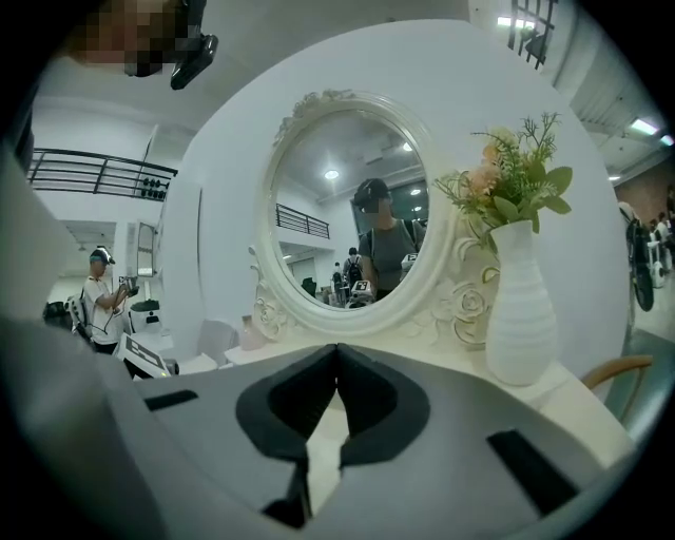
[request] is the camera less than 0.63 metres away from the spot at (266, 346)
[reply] yep
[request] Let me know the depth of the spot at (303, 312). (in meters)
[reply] 0.377 metres
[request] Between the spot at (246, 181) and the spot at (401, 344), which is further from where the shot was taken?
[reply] the spot at (246, 181)
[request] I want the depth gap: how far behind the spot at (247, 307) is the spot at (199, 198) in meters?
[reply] 0.332 metres
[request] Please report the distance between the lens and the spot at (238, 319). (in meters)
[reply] 0.618 metres
